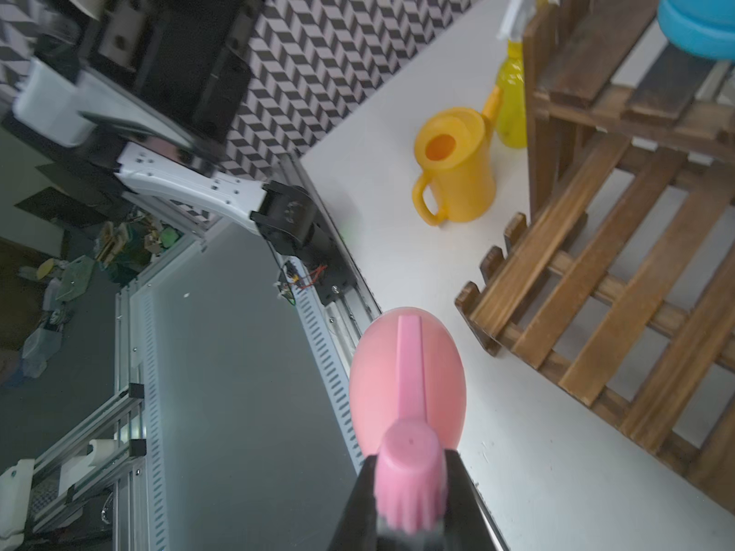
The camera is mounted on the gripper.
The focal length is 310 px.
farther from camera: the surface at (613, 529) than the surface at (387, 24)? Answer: no
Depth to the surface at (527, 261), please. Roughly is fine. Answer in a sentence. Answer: The surface at (527, 261) lies at roughly 251mm from the camera.
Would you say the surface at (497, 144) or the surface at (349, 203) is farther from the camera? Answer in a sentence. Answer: Out of the surface at (497, 144) and the surface at (349, 203), the one further from the camera is the surface at (349, 203).
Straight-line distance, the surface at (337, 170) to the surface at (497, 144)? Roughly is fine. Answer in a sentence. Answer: The Euclidean distance from the surface at (337, 170) to the surface at (497, 144) measures 297mm.
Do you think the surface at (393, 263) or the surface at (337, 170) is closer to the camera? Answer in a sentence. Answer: Depth-wise, of the surface at (393, 263) and the surface at (337, 170), the nearer is the surface at (393, 263).
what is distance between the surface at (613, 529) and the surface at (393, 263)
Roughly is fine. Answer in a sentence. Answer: Measured in 3D, the distance from the surface at (613, 529) to the surface at (393, 263) is 374mm.
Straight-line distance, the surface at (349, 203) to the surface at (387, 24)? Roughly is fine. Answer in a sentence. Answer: Going straight from the surface at (349, 203) to the surface at (387, 24) covers 386mm.
